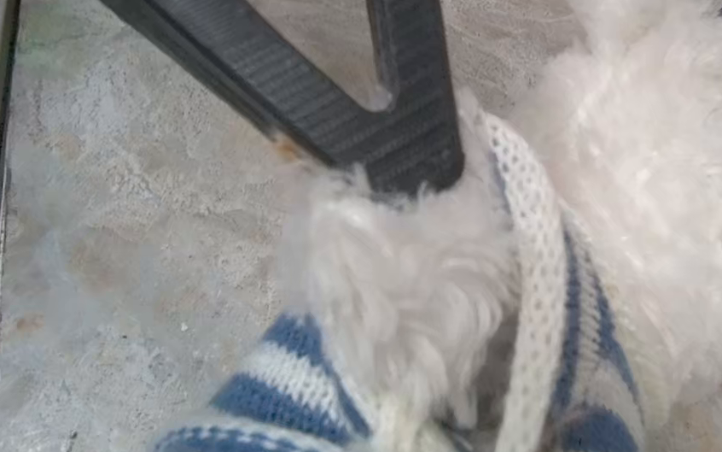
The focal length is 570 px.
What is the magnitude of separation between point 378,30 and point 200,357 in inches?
6.92

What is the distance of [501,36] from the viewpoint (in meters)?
0.361

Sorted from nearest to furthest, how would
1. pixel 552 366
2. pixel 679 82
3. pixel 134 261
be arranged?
1. pixel 552 366
2. pixel 679 82
3. pixel 134 261

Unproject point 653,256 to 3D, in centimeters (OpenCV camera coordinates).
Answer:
(7.0, 0.8, 12.8)

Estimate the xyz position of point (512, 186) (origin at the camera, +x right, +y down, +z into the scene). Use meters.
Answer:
(0.026, -0.006, 0.095)

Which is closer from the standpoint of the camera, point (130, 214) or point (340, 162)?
point (340, 162)

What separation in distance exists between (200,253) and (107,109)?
0.305 ft

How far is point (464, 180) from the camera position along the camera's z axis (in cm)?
9.6

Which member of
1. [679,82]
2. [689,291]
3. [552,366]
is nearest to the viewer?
[552,366]

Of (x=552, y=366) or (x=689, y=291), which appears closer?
(x=552, y=366)

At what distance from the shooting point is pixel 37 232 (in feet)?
0.887

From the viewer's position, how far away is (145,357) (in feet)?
0.794

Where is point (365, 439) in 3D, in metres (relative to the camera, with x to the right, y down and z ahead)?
(0.002, 0.027, 0.083)

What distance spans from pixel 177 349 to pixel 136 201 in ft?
0.233

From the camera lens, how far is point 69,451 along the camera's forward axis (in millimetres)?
224

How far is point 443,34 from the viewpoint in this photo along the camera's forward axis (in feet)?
0.307

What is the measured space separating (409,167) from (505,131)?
0.062ft

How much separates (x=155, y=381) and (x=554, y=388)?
0.184 m

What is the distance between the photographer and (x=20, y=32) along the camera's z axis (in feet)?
1.093

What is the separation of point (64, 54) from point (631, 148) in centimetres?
29.3

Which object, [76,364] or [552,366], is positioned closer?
[552,366]

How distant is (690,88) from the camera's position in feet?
0.470

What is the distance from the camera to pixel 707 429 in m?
0.228
